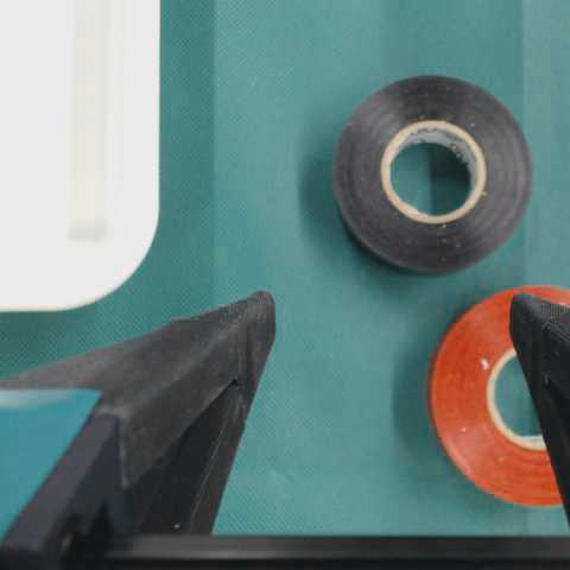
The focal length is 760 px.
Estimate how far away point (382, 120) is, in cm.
26.3
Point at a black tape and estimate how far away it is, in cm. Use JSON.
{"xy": [412, 244], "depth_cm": 25.9}
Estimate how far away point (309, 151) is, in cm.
27.9
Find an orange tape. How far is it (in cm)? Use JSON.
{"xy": [507, 463], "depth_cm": 25.3}
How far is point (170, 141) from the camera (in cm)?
27.5
